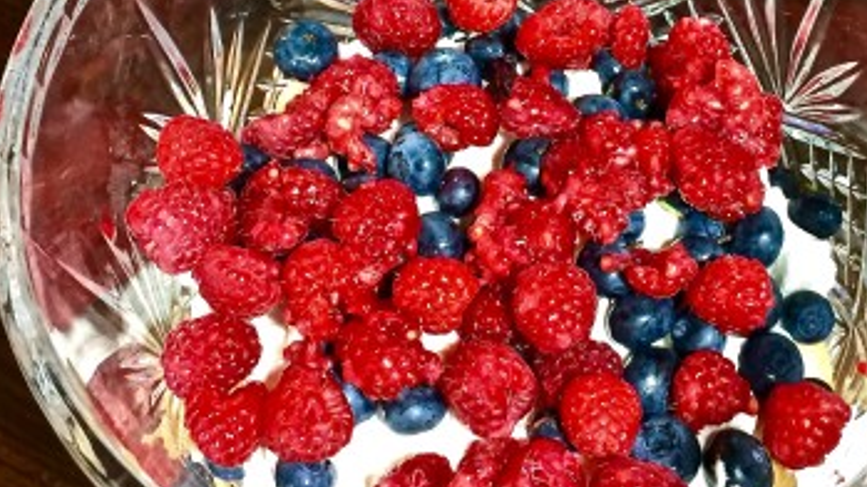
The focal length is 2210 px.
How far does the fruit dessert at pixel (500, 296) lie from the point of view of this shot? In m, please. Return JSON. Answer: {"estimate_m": 0.452}
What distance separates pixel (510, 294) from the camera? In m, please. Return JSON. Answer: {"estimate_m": 0.450}
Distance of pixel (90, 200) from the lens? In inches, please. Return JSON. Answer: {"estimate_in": 18.4}
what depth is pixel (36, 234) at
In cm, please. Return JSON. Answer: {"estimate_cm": 44.4}
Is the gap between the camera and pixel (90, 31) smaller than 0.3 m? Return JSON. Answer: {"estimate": false}
